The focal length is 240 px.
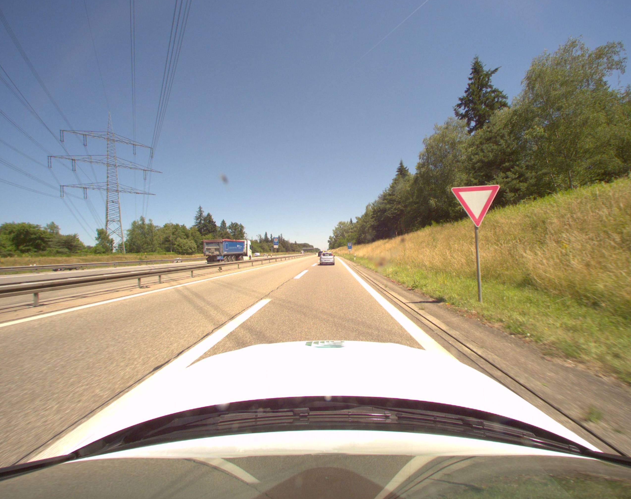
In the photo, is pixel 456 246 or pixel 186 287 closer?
pixel 186 287

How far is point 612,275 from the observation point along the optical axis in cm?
469

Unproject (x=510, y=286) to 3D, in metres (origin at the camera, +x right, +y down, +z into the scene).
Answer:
(5.62, 1.05, 6.79)

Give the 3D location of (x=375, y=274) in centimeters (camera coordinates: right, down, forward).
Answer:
(376, 152, 1503)

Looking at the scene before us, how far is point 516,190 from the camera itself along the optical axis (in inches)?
715

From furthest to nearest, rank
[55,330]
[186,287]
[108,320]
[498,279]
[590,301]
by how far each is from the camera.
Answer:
[186,287] > [498,279] > [108,320] > [55,330] > [590,301]

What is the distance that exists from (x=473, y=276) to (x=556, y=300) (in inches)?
157

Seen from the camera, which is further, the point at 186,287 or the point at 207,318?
the point at 186,287

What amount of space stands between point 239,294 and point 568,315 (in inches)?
350

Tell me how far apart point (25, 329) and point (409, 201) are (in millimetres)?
40246

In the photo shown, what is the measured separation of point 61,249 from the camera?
226 feet

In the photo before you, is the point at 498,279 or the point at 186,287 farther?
the point at 186,287

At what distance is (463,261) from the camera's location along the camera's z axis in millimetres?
9714

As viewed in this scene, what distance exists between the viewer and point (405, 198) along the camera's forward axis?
44711 mm

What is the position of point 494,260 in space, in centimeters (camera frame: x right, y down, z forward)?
(649, 41, 854)

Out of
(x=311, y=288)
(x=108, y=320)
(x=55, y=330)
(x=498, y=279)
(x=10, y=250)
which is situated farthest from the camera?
(x=10, y=250)

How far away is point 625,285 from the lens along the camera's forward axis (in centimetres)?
425

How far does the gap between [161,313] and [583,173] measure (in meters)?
30.4

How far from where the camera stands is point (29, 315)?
22.1ft

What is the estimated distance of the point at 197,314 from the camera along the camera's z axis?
6.30 m

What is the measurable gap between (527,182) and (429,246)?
9.57 metres

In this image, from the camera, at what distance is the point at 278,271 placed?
19265mm

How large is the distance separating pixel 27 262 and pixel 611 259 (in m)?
82.0
